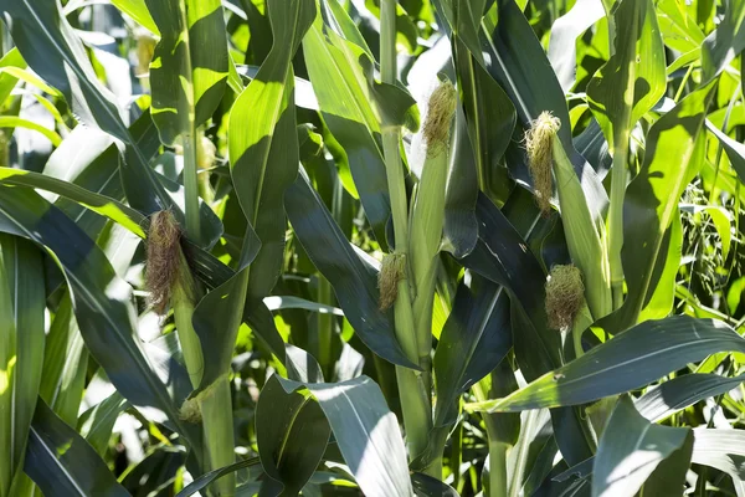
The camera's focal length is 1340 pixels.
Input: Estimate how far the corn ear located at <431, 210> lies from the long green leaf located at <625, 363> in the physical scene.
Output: 29 cm
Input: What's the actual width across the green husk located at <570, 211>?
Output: 5 cm
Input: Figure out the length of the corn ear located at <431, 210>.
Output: 31 cm
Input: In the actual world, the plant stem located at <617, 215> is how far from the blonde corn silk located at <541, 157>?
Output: 11 cm
